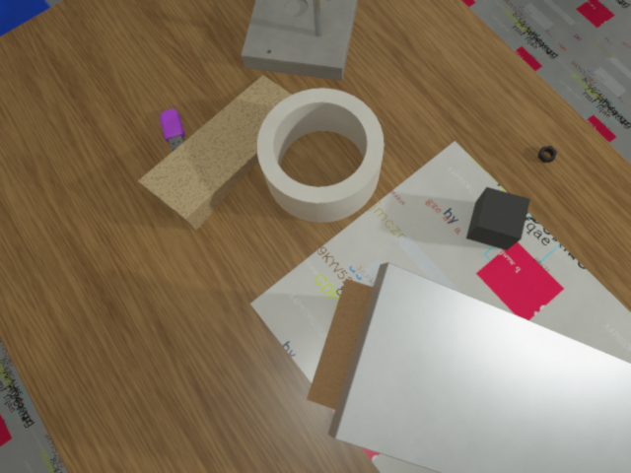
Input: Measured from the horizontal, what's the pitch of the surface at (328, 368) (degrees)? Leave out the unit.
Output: 0
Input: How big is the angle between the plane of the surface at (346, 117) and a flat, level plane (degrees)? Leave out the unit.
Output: 90
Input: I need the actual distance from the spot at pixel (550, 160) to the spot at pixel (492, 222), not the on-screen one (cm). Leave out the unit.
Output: 10
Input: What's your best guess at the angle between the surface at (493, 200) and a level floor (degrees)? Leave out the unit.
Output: 0
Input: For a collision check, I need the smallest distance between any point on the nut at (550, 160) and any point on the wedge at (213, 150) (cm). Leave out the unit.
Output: 21
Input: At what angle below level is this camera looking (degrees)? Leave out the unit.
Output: 73
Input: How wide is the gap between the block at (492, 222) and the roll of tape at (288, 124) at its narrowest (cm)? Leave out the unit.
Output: 9
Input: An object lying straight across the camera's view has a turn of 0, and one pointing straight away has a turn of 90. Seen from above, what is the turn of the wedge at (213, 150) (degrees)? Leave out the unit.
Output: 51
